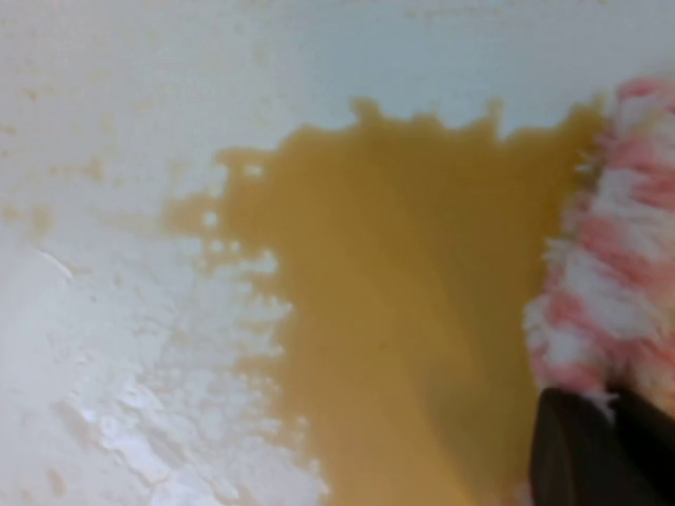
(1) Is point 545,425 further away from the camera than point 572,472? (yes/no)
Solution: Yes
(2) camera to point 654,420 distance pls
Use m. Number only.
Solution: 0.098
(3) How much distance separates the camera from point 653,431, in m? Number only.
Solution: 0.095
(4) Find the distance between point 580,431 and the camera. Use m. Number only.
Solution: 0.094
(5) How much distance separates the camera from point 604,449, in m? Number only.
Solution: 0.090
